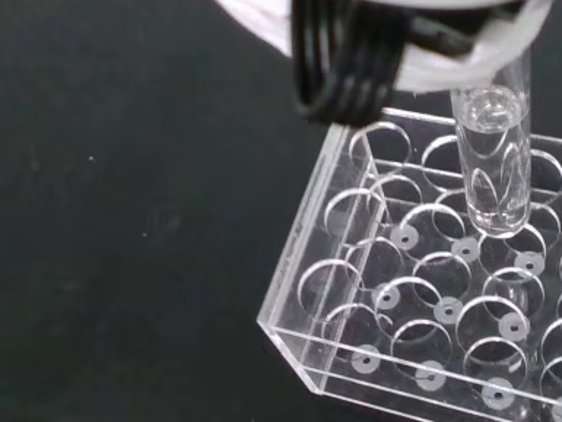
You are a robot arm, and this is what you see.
the spot at pixel (40, 29) observed depth: 43.4cm
sensor-to-spot at pixel (555, 329) distance: 30.5cm
depth to the spot at pixel (403, 123): 35.6cm
the spot at pixel (305, 297)/the spot at pixel (3, 45) farther from lens: the spot at pixel (3, 45)
depth to the spot at pixel (410, 332): 31.7cm
camera-to-spot at pixel (559, 24) distance: 36.7cm
